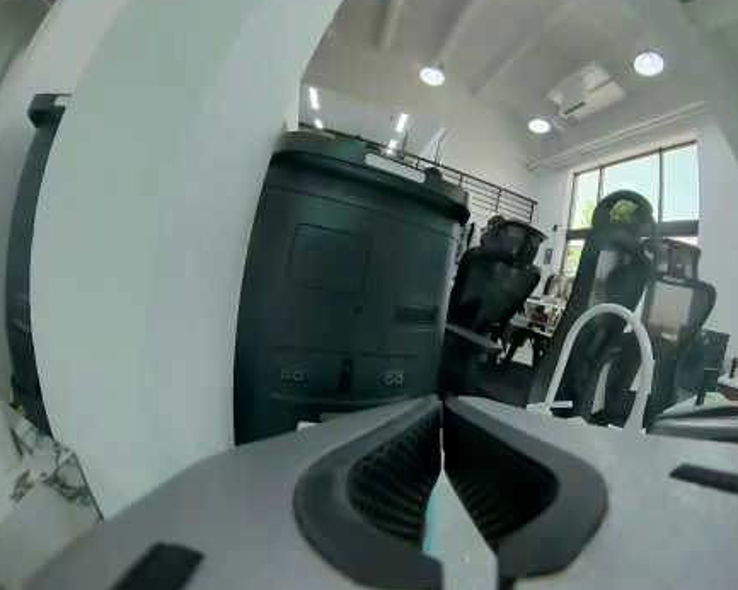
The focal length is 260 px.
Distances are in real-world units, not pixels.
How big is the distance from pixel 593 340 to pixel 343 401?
2.193 ft

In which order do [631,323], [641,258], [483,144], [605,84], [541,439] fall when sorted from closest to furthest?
[541,439] < [631,323] < [641,258] < [605,84] < [483,144]

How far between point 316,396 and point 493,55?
5669 millimetres

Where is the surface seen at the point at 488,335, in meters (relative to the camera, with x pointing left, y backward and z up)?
(-0.563, -1.138, -0.202)

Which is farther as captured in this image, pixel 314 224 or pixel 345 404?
pixel 345 404

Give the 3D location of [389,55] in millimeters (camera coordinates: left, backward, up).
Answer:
(-133, -3923, 4706)

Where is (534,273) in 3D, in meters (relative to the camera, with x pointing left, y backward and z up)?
(-0.736, -0.993, 0.090)

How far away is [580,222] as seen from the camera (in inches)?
176.39

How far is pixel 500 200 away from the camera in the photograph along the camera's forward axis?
5.22m

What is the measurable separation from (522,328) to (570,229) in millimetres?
5590

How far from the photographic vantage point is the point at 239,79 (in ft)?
0.74

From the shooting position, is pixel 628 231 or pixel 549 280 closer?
pixel 628 231

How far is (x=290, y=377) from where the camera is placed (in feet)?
1.76

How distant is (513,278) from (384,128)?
5.07m

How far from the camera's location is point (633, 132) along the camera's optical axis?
99.78 inches

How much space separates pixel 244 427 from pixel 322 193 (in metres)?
0.52

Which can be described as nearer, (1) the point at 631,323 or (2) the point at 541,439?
(2) the point at 541,439

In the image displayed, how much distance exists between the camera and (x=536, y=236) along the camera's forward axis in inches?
34.19

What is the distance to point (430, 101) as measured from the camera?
172.39 inches

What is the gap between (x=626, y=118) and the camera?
250.1 centimetres

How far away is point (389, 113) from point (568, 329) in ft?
18.38

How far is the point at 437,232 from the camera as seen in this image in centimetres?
57.8

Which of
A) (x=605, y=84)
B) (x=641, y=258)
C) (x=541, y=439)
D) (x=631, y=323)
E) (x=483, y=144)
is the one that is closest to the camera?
(x=541, y=439)
